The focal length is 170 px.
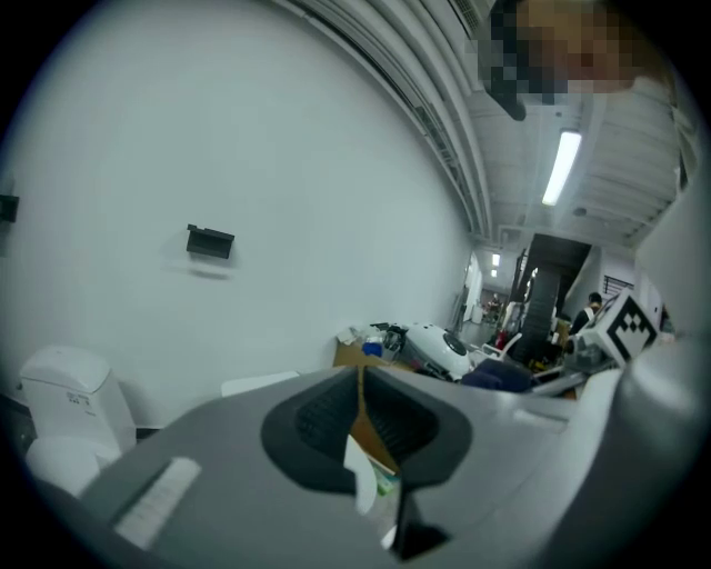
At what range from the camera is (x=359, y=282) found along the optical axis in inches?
46.39

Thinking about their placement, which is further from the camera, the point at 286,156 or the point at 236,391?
the point at 286,156

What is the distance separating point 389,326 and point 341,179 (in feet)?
3.847

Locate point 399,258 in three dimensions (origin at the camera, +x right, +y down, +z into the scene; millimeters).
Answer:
(357, -233, 1465)

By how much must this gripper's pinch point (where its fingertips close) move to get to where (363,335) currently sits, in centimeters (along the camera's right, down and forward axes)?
(2.2, 30.7, 104.4)

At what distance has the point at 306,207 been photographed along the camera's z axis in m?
0.795

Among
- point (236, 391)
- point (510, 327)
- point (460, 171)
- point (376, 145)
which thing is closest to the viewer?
point (236, 391)

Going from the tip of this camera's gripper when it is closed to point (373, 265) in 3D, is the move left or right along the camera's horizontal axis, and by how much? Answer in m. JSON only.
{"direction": "right", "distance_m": 0.099}

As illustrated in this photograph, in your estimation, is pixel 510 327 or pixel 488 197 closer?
pixel 488 197

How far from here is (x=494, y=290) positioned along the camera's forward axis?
384.0 centimetres

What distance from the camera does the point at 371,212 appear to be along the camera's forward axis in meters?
1.116

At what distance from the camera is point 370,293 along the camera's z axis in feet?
4.233

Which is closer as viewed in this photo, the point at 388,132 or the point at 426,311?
the point at 388,132

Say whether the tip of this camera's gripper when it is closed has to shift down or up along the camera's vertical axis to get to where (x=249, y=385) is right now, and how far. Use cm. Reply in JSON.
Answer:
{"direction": "down", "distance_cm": 40.6}

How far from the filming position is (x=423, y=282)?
1.929m

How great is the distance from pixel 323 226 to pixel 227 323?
70.1 centimetres

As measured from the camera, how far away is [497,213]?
2698mm

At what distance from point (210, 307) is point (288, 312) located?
385 millimetres

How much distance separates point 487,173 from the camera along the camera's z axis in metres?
1.903

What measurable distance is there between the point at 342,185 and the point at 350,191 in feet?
0.225

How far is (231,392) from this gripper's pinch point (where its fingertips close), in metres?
0.799

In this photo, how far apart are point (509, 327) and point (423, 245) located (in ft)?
11.868

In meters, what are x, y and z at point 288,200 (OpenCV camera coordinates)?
(-0.345, -0.407, 0.726)

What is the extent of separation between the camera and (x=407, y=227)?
1460 millimetres

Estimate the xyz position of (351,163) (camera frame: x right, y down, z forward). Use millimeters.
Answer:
(-50, -754, 914)

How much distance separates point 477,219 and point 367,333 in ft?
10.472

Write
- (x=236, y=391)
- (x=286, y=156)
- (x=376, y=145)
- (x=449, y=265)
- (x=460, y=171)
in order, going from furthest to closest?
(x=449, y=265) → (x=460, y=171) → (x=376, y=145) → (x=286, y=156) → (x=236, y=391)
